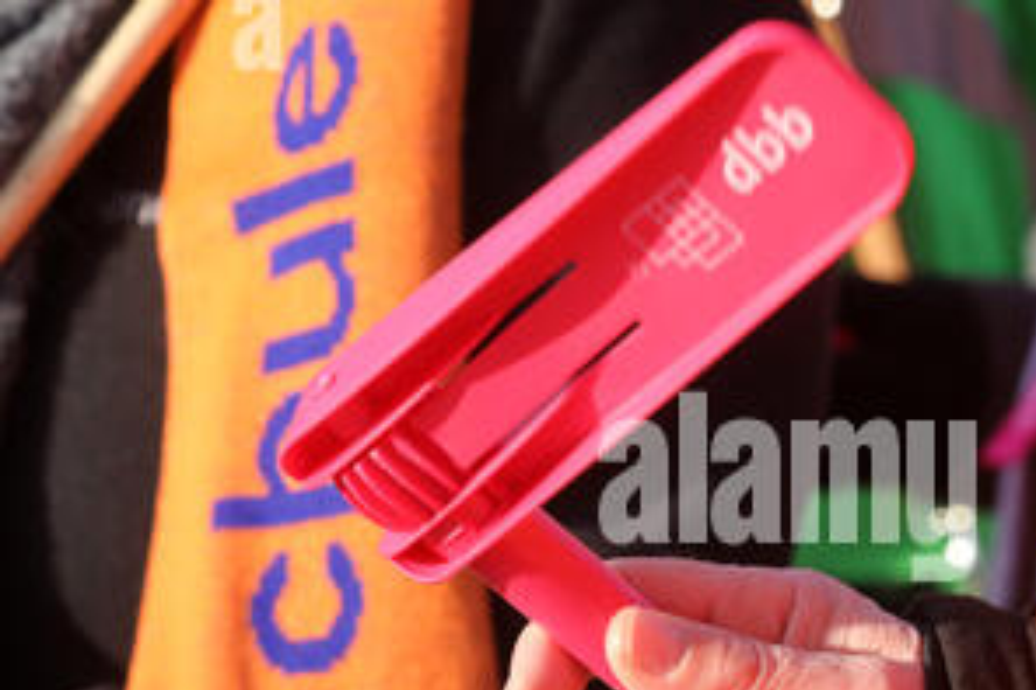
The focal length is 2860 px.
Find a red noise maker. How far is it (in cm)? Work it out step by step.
Location: (596, 323)
Edges: (393, 555), (841, 64)
Size in the image = √((841 - 393)² + (555 - 64)²) = 665 px
Physical size ≈ 13.5 cm
Distance = focal length · physical size / size in the image = 2860 · 13.5 / 665 = 58.1 cm
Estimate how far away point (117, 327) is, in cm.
85.9
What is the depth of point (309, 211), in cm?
81.0
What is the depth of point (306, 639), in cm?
79.0
